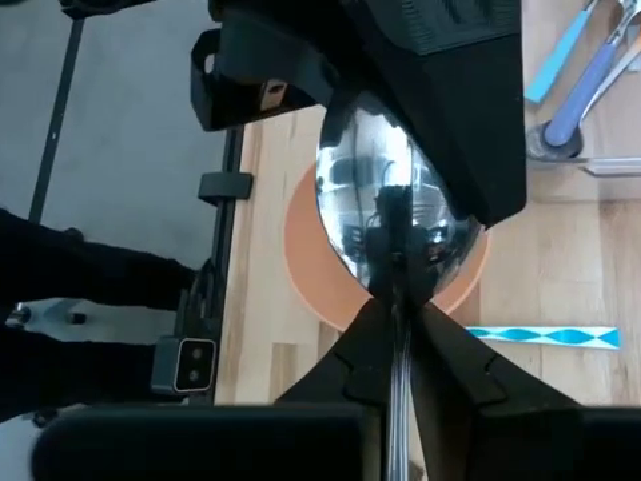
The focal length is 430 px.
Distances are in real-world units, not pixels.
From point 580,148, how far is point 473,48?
30.0 cm

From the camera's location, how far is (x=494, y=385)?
6.1 cm

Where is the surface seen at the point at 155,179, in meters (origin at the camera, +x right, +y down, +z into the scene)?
(-0.606, -0.225, 1.668)

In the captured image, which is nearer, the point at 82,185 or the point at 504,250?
the point at 504,250

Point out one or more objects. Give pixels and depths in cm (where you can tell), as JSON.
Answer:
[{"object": "clear utensil holder", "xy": [626, 163]}, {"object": "metal spoon", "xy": [386, 201], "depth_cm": 8.9}]

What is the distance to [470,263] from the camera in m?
0.276

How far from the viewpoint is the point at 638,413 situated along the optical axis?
0.033 m

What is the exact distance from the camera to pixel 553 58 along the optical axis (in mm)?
336

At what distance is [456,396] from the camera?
0.064m

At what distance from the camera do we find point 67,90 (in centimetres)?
199.0

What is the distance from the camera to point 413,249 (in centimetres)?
9.0

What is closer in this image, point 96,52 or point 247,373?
point 247,373

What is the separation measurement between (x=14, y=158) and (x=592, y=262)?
2.338 meters

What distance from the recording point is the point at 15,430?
1.551 m

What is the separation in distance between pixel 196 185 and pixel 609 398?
1478 millimetres

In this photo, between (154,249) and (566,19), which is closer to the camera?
(566,19)

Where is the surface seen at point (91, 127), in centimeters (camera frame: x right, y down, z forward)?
(-93.6, -46.5, 187.1)

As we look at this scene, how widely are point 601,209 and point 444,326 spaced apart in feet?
0.957
